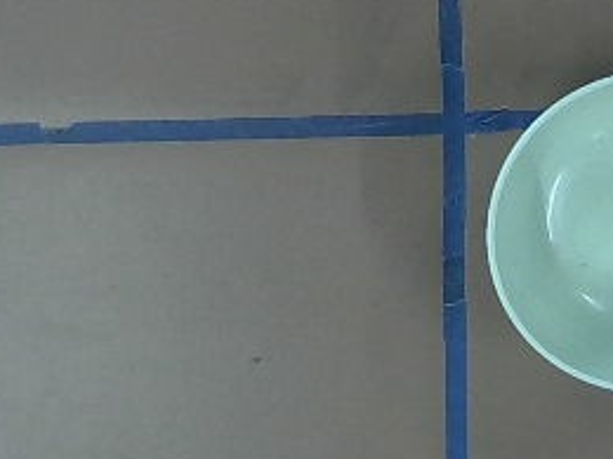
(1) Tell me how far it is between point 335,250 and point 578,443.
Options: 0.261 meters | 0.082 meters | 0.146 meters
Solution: 0.146 meters
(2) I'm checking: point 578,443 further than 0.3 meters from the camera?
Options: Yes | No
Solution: Yes
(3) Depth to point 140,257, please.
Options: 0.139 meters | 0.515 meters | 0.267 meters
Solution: 0.515 meters
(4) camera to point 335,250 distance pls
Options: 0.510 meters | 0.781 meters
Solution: 0.510 meters
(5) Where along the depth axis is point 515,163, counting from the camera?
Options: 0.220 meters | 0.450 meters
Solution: 0.450 meters
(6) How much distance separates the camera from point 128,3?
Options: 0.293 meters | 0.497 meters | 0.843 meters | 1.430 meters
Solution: 0.497 meters
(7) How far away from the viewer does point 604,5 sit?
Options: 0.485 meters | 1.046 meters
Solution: 0.485 meters
